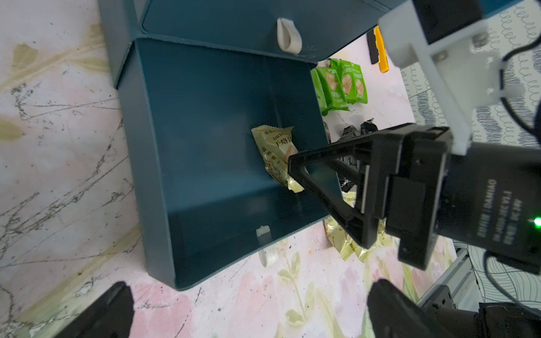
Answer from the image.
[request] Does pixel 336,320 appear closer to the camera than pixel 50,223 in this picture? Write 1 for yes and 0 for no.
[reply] 0
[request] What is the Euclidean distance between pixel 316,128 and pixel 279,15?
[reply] 13.4 cm.
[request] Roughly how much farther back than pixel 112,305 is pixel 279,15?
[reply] 8.0 cm.
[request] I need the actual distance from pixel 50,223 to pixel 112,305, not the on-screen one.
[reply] 11.6 cm.
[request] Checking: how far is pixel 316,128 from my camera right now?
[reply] 27.7 cm.
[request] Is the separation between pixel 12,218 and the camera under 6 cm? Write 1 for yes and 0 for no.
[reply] 0
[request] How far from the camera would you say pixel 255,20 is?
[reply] 15.8 cm.
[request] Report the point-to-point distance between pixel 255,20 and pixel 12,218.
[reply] 19.0 cm.
